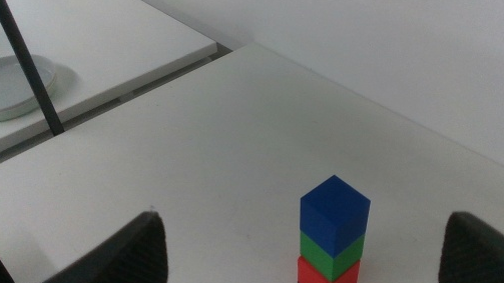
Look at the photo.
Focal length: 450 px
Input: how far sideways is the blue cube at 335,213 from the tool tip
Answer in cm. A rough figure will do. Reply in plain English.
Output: The side-to-side move that centers the gripper on the blue cube at 335,213 is 5 cm to the right.
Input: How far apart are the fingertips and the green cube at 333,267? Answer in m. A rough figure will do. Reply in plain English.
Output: Measured from the fingertips, the green cube at 333,267 is 0.37 m away.
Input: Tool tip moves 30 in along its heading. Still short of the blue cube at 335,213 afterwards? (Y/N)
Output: N
